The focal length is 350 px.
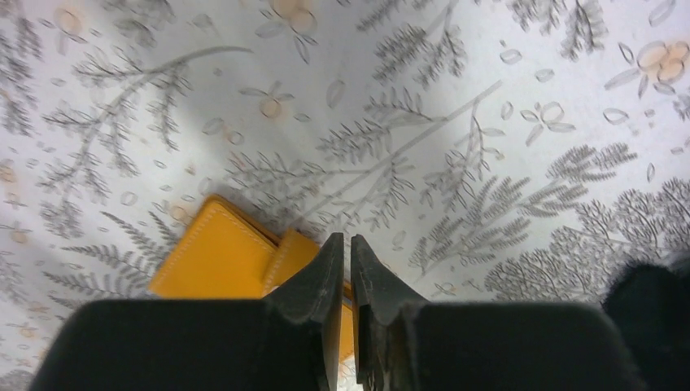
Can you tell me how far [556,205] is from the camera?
0.519ft

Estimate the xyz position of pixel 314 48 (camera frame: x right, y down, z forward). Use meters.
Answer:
(-0.013, -0.060, 0.139)

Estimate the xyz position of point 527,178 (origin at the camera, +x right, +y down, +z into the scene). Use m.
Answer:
(0.079, -0.009, 0.154)

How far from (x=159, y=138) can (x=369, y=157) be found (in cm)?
9.9

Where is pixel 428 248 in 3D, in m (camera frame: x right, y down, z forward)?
(0.040, 0.024, 0.176)

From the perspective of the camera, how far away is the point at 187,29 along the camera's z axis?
141 millimetres

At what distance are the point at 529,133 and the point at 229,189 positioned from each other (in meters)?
0.138

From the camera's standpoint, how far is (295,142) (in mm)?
158

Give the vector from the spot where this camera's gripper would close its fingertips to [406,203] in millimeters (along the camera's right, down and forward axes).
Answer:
(28, -17, 17)

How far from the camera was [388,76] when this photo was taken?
0.141 meters

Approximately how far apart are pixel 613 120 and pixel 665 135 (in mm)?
22

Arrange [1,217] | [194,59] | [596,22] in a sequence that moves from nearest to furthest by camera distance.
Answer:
[596,22], [194,59], [1,217]

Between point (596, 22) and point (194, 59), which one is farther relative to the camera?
point (194, 59)

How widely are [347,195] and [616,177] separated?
0.117 m

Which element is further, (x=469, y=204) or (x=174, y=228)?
(x=174, y=228)

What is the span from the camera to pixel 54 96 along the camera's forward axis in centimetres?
16.1

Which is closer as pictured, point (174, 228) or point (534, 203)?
point (534, 203)

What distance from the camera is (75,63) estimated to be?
5.99 inches

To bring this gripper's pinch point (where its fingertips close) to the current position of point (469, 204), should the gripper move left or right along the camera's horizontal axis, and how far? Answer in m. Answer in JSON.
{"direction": "right", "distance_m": 0.057}

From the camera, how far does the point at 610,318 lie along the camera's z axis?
0.180 meters

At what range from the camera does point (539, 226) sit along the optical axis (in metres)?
0.164

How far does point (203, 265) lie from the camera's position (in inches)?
6.84

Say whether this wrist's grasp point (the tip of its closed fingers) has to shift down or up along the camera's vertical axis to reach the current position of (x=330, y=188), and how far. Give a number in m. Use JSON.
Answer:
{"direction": "up", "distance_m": 0.023}

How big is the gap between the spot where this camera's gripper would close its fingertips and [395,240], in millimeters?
36

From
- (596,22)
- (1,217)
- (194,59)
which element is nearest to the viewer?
(596,22)

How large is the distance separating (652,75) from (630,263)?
8.9 centimetres

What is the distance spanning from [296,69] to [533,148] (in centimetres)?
10.4
